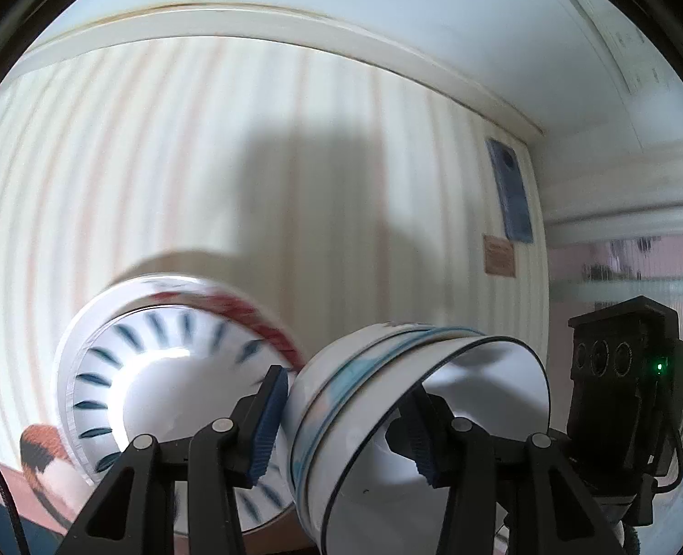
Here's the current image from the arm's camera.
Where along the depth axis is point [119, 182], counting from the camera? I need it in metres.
0.161 m
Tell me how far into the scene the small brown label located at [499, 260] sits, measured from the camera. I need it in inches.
12.5 in
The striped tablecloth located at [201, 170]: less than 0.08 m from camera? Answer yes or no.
no
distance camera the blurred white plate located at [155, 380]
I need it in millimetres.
149 mm
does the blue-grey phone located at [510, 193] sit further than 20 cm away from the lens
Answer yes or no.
yes
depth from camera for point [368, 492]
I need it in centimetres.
11.1 cm
